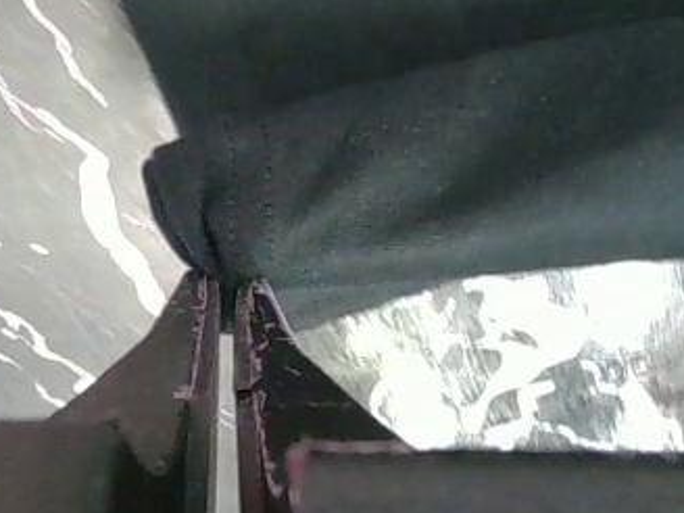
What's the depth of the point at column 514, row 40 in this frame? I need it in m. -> The range from the camera to the point at column 514, row 40 is 0.17 m.
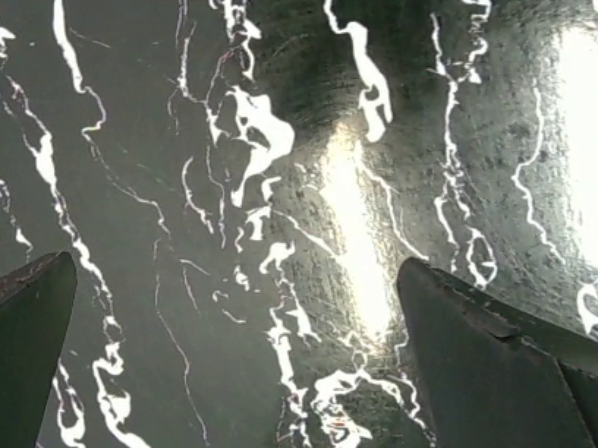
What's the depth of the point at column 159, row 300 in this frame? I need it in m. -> The range from the camera to the point at column 159, row 300 is 0.31 m.
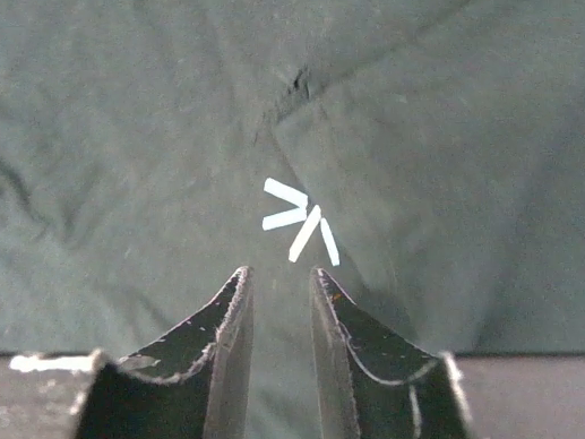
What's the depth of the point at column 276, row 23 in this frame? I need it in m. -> The range from the camera to the point at column 276, row 23 is 0.18 m.
